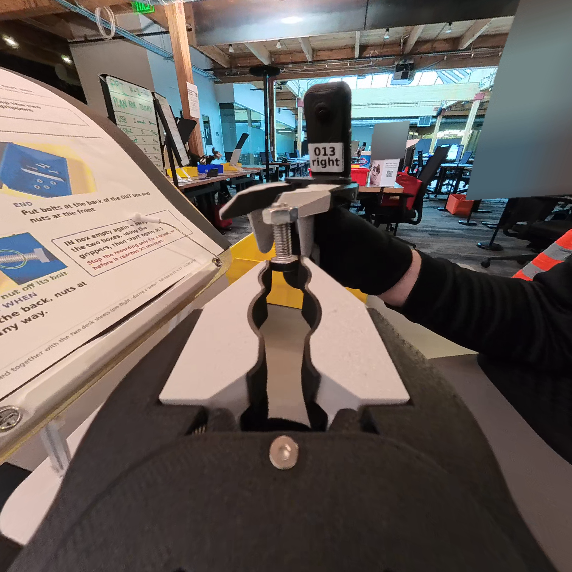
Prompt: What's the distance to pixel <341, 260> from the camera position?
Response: Roughly 27.4 centimetres from the viewpoint.

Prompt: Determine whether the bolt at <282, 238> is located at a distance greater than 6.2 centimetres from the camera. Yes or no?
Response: Yes

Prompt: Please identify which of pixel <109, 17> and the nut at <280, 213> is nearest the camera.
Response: I'd say the nut at <280, 213>.

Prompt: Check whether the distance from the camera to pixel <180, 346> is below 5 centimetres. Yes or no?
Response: No

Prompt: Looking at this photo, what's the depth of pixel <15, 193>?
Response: 18.1 centimetres.

